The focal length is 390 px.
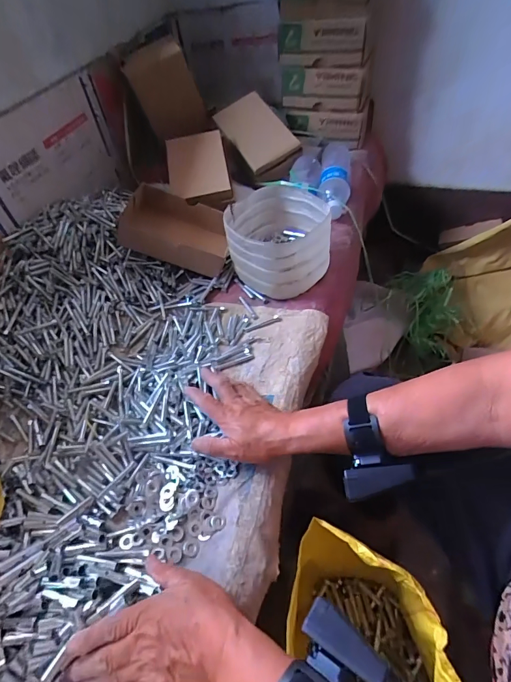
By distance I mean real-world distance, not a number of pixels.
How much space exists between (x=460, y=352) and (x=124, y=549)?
967 mm

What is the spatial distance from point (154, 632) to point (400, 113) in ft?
3.66

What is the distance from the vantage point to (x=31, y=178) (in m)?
0.73

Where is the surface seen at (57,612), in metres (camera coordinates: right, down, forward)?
(-0.190, 0.260, 0.369)

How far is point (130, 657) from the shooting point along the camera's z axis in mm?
341

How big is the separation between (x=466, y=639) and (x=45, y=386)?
863 mm

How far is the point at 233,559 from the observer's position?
1.321ft

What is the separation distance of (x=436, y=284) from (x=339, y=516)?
64.1cm

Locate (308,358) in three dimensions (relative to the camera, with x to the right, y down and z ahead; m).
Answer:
(0.079, 0.027, 0.575)

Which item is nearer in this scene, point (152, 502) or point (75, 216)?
point (152, 502)

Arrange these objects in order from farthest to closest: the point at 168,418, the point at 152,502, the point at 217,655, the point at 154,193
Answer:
the point at 154,193 → the point at 168,418 → the point at 152,502 → the point at 217,655

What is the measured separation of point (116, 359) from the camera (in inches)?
23.42

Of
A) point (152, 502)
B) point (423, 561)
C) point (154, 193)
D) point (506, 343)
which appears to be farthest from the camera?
point (506, 343)

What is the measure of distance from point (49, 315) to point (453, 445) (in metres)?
0.62

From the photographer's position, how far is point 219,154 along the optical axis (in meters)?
0.86

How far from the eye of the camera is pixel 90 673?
0.35m

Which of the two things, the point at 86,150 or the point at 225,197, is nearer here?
the point at 225,197

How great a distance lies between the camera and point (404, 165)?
3.518 feet

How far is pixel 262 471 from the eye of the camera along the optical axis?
46.4 centimetres

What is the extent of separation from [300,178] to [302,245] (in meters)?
0.29

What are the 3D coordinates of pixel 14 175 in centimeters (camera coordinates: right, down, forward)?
(-43.1, -29.6, 68.8)

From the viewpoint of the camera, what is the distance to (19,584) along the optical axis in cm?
38.0

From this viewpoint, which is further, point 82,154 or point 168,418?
point 82,154
